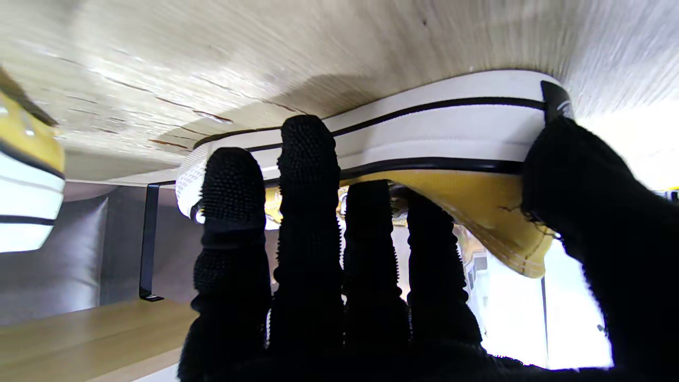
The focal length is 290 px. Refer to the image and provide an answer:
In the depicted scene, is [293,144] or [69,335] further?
[69,335]

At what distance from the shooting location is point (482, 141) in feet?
0.302

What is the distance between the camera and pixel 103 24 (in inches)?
2.64

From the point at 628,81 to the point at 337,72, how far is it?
0.102 metres

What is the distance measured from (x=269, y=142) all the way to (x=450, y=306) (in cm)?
11.0

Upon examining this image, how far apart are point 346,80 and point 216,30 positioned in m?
0.042

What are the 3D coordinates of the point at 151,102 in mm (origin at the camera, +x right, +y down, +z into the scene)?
(-76, -34, 113)

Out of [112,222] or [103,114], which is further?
[112,222]

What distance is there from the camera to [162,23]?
2.65 inches

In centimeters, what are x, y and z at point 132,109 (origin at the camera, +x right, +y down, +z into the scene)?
(-8.9, -3.3, 12.0)

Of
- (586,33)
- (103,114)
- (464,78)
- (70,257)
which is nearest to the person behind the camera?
(586,33)

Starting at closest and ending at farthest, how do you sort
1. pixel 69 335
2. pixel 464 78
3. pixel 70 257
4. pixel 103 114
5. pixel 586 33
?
pixel 586 33, pixel 464 78, pixel 103 114, pixel 69 335, pixel 70 257

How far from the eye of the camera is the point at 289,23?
6.9cm

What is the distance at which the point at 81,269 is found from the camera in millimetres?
382

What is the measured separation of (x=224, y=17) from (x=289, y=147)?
0.121 feet

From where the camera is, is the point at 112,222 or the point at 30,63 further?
the point at 112,222

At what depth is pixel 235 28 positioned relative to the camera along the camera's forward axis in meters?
0.070

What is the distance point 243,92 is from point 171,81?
0.023 m

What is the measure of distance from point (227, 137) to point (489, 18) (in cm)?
13.6

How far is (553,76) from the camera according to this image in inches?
3.82

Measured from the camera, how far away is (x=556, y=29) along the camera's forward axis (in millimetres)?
73

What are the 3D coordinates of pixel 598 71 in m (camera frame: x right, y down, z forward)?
(0.082, -0.038, 0.093)

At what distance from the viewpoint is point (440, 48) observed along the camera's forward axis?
0.080 m
